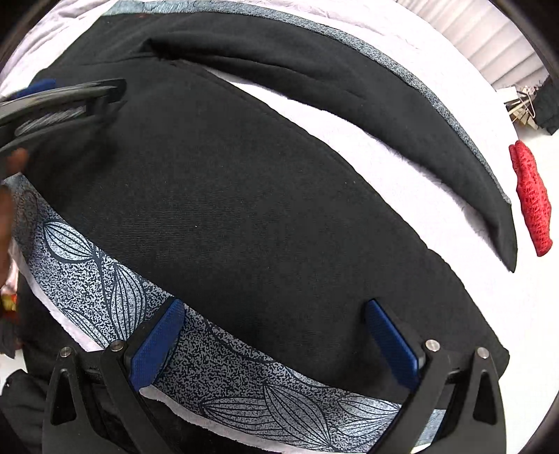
How long would a straight line from point <202, 102> to point <288, 230> be in centimeters?
About 11.0 centimeters.

How long would a straight line from point <234, 258> to point <228, 64> be in centimeters?
About 16.9 centimeters.

How long would a straight line from point <329, 326> to point <360, 345> be in centimeters?
About 2.9 centimeters.

Do you think point <228, 64> or point <329, 326> is closer to the camera?
Point <329, 326>.

Estimate the camera's range to point <288, 230>. (Unit: centimeters)
About 12.5 centimeters.

